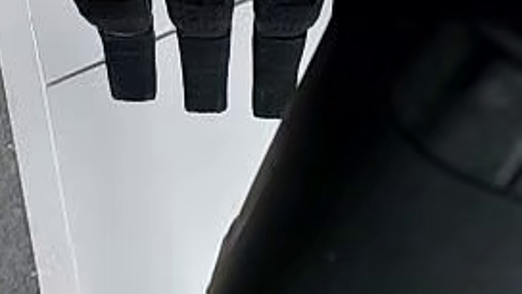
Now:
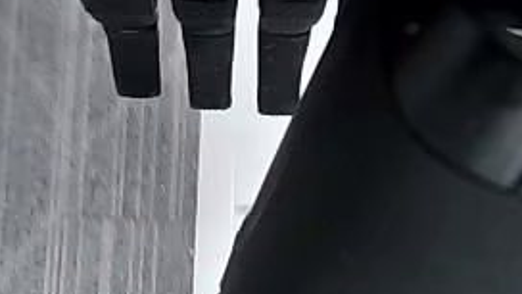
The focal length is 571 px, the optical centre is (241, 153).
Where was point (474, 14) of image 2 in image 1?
on the gripper
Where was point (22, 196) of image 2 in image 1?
out of view
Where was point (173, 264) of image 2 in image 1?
out of view
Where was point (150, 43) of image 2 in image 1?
on the gripper
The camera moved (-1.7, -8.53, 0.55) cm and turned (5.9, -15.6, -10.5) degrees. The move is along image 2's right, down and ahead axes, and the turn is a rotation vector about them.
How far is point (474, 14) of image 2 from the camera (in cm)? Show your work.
Match in image 1: it moves with the camera, so can't triangulate
Depth ≈ 4.6 cm
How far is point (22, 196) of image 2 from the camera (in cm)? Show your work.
Match in image 1: out of view, so can't triangulate
Depth ≈ 59.7 cm
